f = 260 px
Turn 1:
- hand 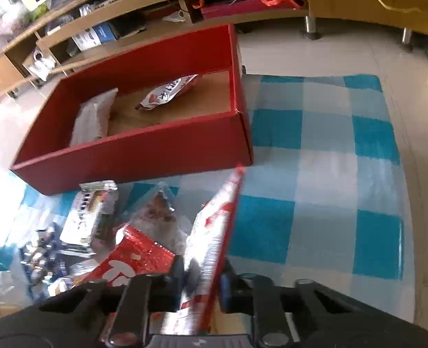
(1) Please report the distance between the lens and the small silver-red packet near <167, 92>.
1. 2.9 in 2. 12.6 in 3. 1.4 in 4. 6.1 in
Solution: 2. 12.6 in
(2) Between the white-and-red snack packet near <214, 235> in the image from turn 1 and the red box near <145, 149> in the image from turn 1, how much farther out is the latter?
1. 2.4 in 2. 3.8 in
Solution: 2. 3.8 in
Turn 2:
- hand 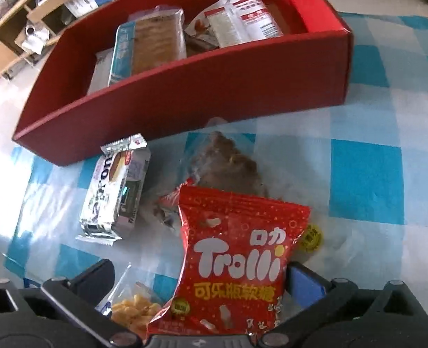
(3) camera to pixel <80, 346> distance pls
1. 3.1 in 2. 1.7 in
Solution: 2. 1.7 in
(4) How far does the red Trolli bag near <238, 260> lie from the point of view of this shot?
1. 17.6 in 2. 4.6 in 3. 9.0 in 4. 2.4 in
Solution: 2. 4.6 in
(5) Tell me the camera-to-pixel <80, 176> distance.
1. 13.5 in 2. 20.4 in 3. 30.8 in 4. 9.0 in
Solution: 4. 9.0 in
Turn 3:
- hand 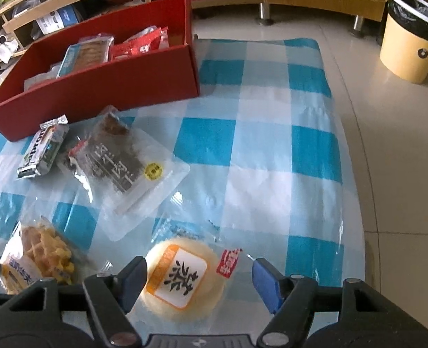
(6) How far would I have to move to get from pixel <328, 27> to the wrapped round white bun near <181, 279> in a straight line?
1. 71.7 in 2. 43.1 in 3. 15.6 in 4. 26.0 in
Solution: 2. 43.1 in
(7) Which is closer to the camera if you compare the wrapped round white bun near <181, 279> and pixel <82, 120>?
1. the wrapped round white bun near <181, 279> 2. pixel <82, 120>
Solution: 1. the wrapped round white bun near <181, 279>
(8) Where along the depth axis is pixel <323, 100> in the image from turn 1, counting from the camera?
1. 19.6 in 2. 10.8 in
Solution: 2. 10.8 in
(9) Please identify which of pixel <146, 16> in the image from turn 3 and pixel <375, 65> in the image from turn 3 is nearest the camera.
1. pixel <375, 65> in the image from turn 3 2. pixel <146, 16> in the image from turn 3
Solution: 2. pixel <146, 16> in the image from turn 3
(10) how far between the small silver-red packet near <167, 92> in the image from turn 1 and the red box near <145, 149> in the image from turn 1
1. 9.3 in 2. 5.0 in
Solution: 2. 5.0 in
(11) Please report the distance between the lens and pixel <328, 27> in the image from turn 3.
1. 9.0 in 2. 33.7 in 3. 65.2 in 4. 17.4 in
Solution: 2. 33.7 in
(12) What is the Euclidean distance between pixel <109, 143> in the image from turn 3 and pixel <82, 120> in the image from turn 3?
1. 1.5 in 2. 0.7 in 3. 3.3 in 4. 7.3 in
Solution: 3. 3.3 in
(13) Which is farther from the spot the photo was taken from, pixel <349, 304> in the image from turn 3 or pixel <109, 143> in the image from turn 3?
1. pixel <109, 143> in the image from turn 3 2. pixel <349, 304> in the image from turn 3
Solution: 1. pixel <109, 143> in the image from turn 3
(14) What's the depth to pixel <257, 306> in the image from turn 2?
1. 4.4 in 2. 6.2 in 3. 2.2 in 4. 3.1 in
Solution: 1. 4.4 in
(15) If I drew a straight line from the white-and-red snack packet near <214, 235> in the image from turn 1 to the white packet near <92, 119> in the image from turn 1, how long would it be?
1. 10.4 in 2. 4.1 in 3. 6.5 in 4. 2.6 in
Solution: 1. 10.4 in
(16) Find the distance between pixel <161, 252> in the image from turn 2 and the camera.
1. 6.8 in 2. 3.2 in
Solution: 1. 6.8 in
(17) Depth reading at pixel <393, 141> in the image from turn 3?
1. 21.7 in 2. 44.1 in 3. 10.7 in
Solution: 1. 21.7 in
